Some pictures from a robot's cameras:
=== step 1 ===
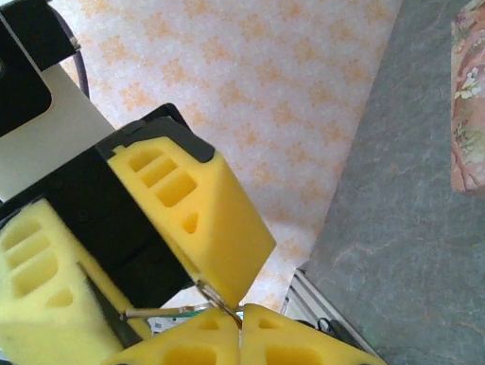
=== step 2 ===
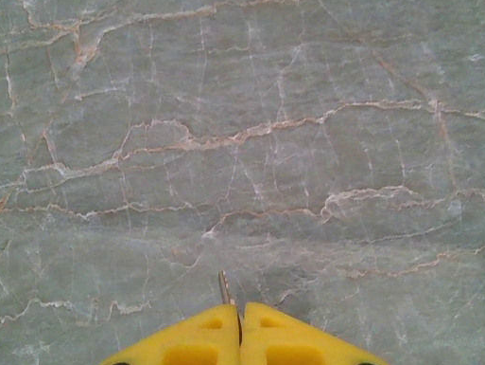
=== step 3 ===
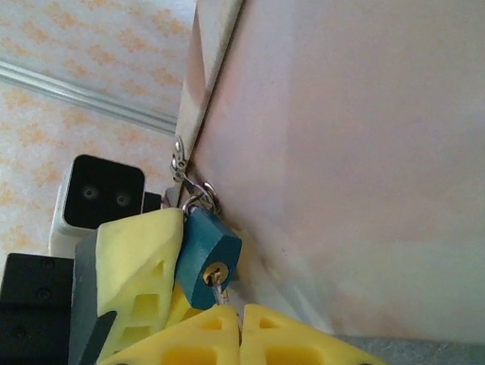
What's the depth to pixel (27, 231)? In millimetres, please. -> 716 mm
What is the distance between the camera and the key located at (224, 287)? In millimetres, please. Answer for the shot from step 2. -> 145 mm
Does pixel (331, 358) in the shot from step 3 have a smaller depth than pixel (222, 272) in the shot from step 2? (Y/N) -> Y
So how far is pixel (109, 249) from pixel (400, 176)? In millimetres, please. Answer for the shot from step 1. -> 566 mm
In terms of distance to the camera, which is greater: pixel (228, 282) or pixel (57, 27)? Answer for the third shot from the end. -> Pixel (57, 27)
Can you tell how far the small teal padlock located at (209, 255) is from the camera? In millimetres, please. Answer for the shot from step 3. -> 109 mm
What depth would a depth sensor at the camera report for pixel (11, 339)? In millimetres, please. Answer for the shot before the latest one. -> 145 mm
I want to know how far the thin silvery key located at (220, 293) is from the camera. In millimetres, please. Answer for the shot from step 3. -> 112 mm
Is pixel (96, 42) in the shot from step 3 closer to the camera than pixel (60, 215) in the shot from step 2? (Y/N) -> N
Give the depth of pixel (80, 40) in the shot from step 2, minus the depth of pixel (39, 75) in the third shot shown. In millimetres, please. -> -606 mm
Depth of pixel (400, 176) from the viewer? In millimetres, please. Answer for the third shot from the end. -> 611 mm
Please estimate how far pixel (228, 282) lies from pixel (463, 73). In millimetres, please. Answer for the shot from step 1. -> 450 mm
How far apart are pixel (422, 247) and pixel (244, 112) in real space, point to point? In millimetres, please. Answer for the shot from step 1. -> 445 mm
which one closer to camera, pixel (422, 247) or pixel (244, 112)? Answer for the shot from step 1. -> Pixel (422, 247)
